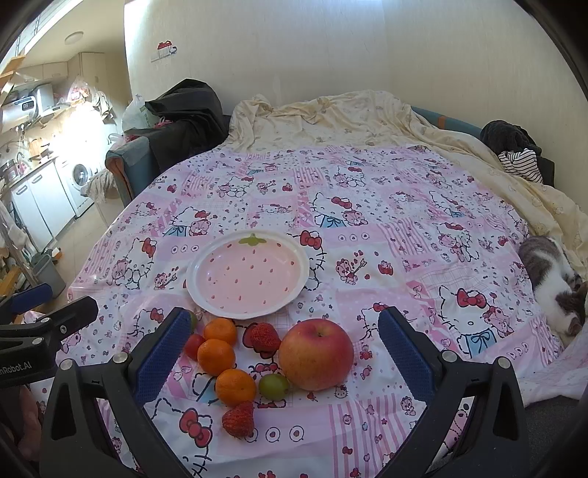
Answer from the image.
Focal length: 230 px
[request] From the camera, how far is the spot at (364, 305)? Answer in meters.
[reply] Roughly 0.293 meters.
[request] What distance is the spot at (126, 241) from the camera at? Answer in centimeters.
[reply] Estimated at 41.4 centimeters.
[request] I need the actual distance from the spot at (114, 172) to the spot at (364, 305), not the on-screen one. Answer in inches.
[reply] Just about 28.0 inches.
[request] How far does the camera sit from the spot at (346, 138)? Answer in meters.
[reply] About 1.057 meters from the camera.
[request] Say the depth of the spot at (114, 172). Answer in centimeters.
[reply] Maybe 50.3 centimeters.
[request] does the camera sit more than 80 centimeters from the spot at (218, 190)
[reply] no
